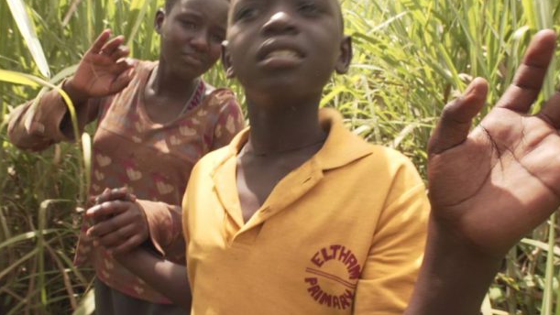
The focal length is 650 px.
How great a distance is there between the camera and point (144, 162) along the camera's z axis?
44.2 inches

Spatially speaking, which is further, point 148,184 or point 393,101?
point 393,101

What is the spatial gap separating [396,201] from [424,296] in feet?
0.51

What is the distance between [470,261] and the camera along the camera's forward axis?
1.80 ft

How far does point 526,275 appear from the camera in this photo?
1.31 m

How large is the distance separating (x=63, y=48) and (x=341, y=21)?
810 mm

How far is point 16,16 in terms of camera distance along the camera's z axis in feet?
3.73

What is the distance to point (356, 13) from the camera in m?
2.23

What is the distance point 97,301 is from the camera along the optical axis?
120 cm

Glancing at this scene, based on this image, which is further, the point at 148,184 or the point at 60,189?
the point at 60,189

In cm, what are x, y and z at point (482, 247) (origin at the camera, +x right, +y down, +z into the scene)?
(16, 7, 53)

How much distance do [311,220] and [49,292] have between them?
96 centimetres

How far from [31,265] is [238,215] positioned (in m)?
0.91

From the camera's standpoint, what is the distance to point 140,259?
89cm

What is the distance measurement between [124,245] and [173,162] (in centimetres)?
29

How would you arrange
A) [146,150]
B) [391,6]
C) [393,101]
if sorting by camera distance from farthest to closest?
[391,6], [393,101], [146,150]

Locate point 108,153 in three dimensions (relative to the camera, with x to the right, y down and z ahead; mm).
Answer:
(-309, -7, 1147)

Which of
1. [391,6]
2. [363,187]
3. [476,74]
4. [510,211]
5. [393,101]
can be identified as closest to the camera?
[510,211]

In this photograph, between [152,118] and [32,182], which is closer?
[152,118]

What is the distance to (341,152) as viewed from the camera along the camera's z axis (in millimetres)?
756

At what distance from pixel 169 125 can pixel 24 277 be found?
1.70ft

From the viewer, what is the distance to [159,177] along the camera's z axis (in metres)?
1.12

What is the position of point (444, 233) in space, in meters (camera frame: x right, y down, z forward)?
(0.14, 0.06, 0.55)
